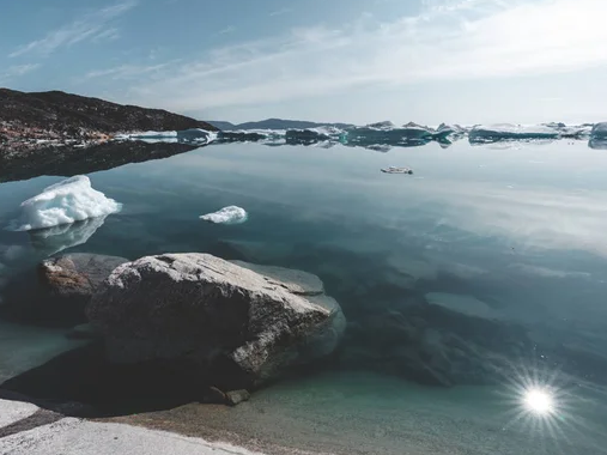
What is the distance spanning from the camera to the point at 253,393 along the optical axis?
5.05 meters

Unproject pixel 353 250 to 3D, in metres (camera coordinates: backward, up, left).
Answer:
(-10.32, -0.57, -1.22)

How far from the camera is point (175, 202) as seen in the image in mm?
15512

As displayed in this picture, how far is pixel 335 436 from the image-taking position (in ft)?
14.2

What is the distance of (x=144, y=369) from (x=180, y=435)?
1543 mm

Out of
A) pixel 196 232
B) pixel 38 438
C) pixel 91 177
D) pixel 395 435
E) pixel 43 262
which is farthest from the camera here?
pixel 91 177

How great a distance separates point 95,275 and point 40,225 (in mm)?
5391

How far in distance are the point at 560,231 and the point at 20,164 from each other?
28790 millimetres

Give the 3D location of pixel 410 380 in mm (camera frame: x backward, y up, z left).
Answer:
(-5562, -2006, -1395)

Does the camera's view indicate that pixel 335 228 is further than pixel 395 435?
Yes

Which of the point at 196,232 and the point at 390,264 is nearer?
the point at 390,264

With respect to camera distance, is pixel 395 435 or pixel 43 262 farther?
pixel 43 262

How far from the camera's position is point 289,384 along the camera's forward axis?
5296 millimetres

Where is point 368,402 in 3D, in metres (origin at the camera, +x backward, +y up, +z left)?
(-5.02, -2.09, -0.77)

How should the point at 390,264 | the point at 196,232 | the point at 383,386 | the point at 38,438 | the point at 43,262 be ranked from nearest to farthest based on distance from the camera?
the point at 38,438
the point at 383,386
the point at 43,262
the point at 390,264
the point at 196,232

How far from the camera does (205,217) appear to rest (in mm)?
12771

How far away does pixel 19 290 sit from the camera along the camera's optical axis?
757 cm

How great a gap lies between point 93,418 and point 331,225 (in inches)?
355

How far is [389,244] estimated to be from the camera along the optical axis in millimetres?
10793

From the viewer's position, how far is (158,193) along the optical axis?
17291mm

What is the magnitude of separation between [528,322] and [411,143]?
2188 inches

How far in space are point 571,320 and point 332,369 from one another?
4277 millimetres

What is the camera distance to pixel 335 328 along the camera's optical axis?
6.61 metres
